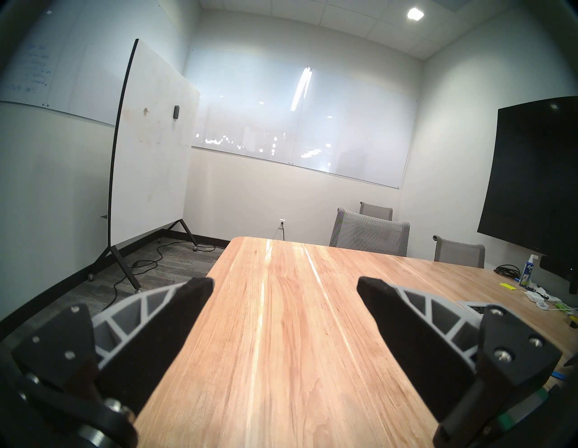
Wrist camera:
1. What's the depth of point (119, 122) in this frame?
1.30 m
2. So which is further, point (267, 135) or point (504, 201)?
Point (267, 135)
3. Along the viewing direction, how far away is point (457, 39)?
1.88 m
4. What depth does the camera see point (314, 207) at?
2.91 m
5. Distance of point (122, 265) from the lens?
1.58 m
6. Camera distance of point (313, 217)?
2.94 m
